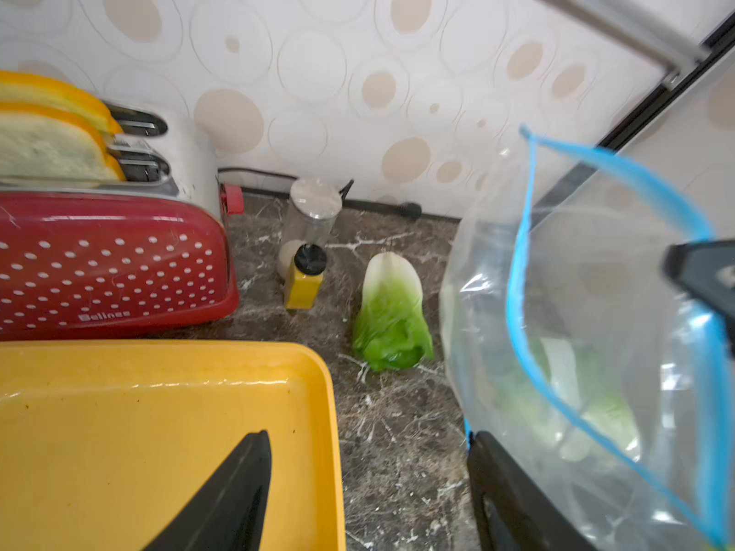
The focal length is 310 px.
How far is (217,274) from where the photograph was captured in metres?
0.356

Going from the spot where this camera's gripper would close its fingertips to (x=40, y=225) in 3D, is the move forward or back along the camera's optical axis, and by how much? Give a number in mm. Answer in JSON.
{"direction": "forward", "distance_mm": 141}

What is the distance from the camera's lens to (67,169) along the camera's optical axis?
258 millimetres

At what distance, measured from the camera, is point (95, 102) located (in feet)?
0.885

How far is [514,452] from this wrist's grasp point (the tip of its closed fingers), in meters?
0.220

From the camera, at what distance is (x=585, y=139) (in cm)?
69.0

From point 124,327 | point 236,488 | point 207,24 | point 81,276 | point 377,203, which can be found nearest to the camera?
point 236,488

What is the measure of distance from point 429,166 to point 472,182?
0.431 feet

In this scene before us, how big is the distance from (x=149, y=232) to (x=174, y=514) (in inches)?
10.36

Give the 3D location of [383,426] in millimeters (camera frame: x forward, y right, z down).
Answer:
(436, 22, 200)

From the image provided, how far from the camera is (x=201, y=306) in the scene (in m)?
0.389

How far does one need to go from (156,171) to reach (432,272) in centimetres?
48.7

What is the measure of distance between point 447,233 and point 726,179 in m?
0.481

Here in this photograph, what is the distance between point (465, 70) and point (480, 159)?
202 millimetres

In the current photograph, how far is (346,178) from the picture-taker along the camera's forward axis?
0.647 meters

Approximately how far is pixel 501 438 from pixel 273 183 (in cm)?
54.4

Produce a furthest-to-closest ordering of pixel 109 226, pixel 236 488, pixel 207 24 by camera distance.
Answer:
pixel 207 24
pixel 109 226
pixel 236 488

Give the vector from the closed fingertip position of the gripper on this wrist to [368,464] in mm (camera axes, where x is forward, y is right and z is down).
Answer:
(308, 1, 181)

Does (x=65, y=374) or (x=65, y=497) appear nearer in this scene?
(x=65, y=497)

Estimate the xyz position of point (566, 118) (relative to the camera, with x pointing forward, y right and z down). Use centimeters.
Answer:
(63.5, 41.1, -30.4)

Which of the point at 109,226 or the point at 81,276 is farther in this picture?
the point at 81,276

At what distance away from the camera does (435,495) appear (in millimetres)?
414

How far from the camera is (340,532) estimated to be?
0.964 feet

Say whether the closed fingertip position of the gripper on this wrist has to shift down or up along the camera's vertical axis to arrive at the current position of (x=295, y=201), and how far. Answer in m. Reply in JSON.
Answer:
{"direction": "up", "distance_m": 0.137}

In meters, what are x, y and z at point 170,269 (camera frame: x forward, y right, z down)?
(0.317, -0.203, -0.006)

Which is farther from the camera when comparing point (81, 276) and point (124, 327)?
point (124, 327)

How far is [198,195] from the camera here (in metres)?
0.304
